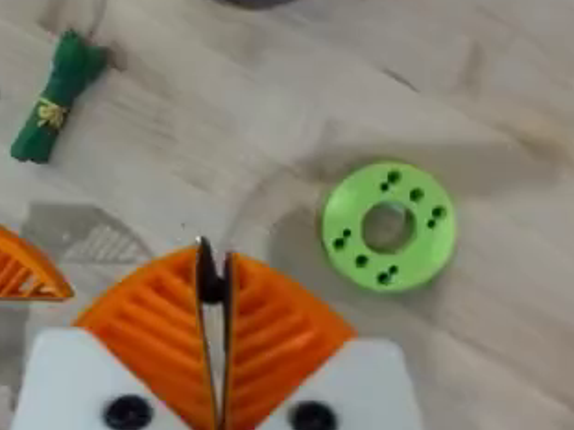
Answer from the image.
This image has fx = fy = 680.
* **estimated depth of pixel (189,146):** 49.2 centimeters
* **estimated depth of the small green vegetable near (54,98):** 47.1 centimeters
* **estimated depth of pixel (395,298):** 49.4 centimeters
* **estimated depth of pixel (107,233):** 49.6 centimeters
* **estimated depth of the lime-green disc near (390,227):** 49.0 centimeters
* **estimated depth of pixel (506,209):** 48.9 centimeters
